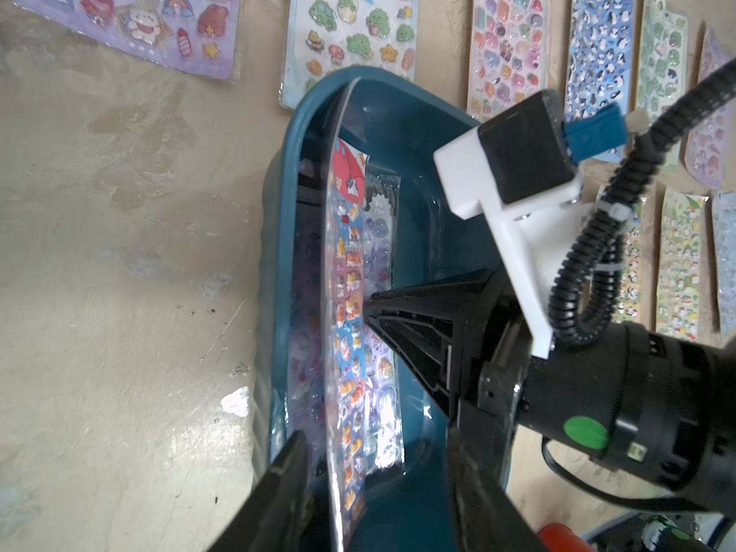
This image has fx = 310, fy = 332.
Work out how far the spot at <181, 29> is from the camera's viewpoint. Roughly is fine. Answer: about 18 centimeters
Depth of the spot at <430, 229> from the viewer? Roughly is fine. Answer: about 24 centimeters
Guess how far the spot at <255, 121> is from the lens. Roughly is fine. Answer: about 19 centimeters
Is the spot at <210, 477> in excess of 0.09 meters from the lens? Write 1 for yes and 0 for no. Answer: 1
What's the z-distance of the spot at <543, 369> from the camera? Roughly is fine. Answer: about 13 centimeters
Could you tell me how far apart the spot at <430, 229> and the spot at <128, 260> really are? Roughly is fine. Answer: about 19 centimeters
